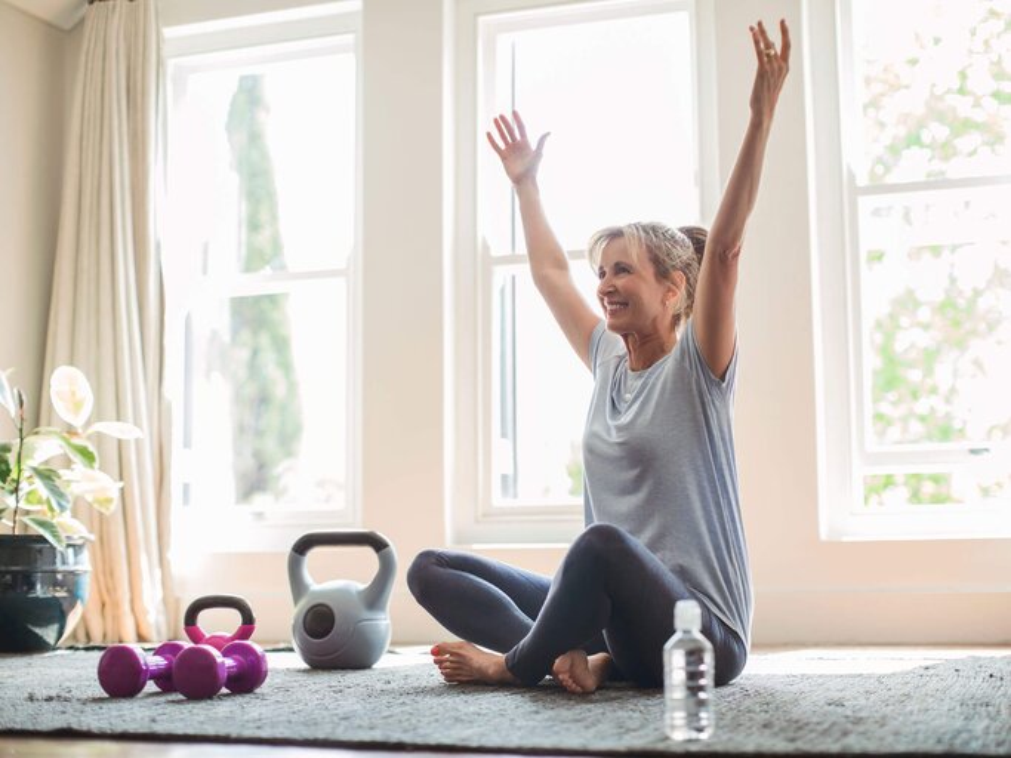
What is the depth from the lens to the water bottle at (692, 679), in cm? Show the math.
Edges: (688, 599), (688, 741)
Real size across the line of sight: about 18.7 cm
Size in the image = 741 - 599 = 142 px
Focal length: about 1290 px
Depth = focal length * real size / size in the image = 1290 * 18.7 / 142 = 169.9 cm
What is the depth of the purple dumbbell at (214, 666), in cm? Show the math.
Edges: (171, 675), (268, 666)
Real size across the line of sight: about 16.5 cm
Size in the image = sqrt((268 - 171)^2 + (675 - 666)^2) = 97 px
Depth = focal length * real size / size in the image = 1290 * 16.5 / 97 = 219.4 cm
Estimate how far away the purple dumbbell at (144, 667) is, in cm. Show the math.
Edges: (99, 684), (187, 644)
Real size across the line of sight: about 16.7 cm
Size in the image = sqrt((187 - 99)^2 + (684 - 644)^2) = 97 px
Depth = focal length * real size / size in the image = 1290 * 16.7 / 97 = 222.1 cm
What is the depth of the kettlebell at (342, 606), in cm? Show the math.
Edges: (342, 530), (342, 669)
Real size across the line of sight: about 30.4 cm
Size in the image = 669 - 530 = 139 px
Depth = focal length * real size / size in the image = 1290 * 30.4 / 139 = 282.1 cm
